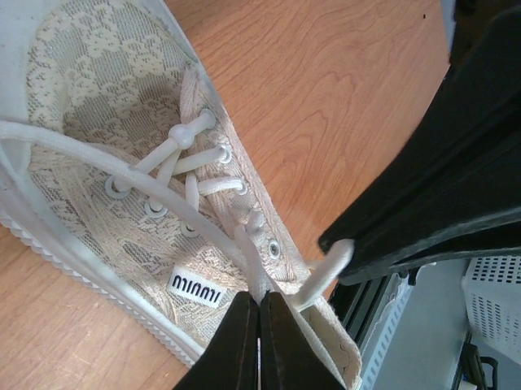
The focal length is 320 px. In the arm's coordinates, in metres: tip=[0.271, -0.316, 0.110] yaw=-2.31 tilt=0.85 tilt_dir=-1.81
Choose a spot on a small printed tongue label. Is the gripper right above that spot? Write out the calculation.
Small printed tongue label: at (187, 284)
Going straight down, the gripper lands at: (185, 279)
Gap right in the image ≈ 0.001 m
Gap up in the image ≈ -0.003 m
Image right, in the arm's axes = (cos(yaw), sin(yaw)) = (cos(-2.31), sin(-2.31)) = (-0.674, -0.739)
Image up, in the arm's axes = (-sin(yaw), cos(yaw)) = (0.739, -0.674)
Move = gap right * image right + gap up * image up = 0.001 * (-0.674, -0.739) + (-0.003) * (0.739, -0.674) = (-0.003, 0.001) m
New position = tip + move = (0.271, -0.316) + (-0.003, 0.001) = (0.268, -0.315) m
Length of the move = sqrt((-0.003)^2 + 0.001^2) = 0.003 m
Lined up (within 0.02 m)? 0.003 < 0.02, so yes
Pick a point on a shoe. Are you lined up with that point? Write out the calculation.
Shoe: at (112, 207)
Going straight down, the gripper lands at: (185, 279)
Gap right in the image ≈ -0.024 m
Gap up in the image ≈ 0.029 m
Image right, in the arm's axes = (cos(yaw), sin(yaw)) = (cos(-2.31), sin(-2.31)) = (-0.674, -0.739)
Image up, in the arm's axes = (-sin(yaw), cos(yaw)) = (0.739, -0.674)
Move = gap right * image right + gap up * image up = -0.024 * (-0.674, -0.739) + 0.029 * (0.739, -0.674) = (0.038, -0.002) m
New position = tip + move = (0.271, -0.316) + (0.038, -0.002) = (0.309, -0.318) m
Length of the move = sqrt(0.038^2 + (-0.002)^2) = 0.038 m
Lined up (within 0.02 m)? 0.038 >= 0.02, so no
